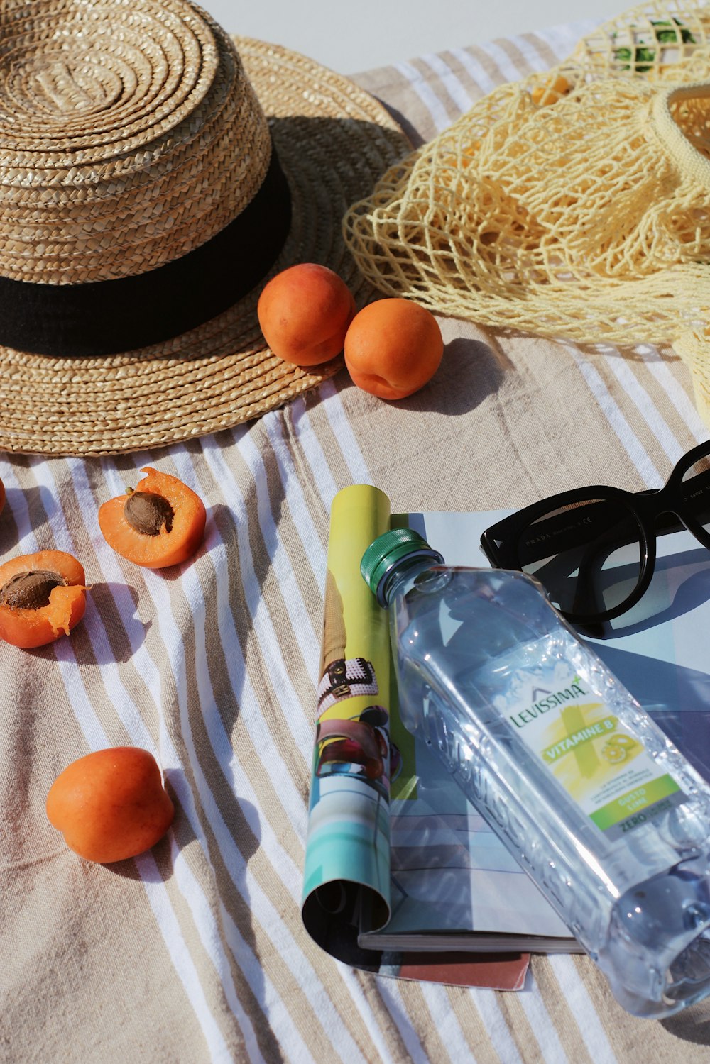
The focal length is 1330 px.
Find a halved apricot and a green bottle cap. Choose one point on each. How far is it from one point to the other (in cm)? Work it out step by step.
Halved apricot: pixel (155, 521), depth ~ 63.7 cm
Green bottle cap: pixel (392, 555), depth ~ 53.3 cm
Difference in the image plane ~ 11.2 cm
Depth difference = 63.7 - 53.3 = 10.4 cm
Distance = sqrt(difference in the image plane**2 + depth difference**2) = sqrt(11.2**2 + 10.4**2) = 15.3 cm
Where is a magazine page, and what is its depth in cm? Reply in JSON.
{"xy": [366, 774], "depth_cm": 51.6}
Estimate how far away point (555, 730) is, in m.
0.480
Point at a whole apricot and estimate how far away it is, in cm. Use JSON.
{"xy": [111, 804], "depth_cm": 53.5}
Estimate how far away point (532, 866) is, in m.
0.497
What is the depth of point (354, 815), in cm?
50.1
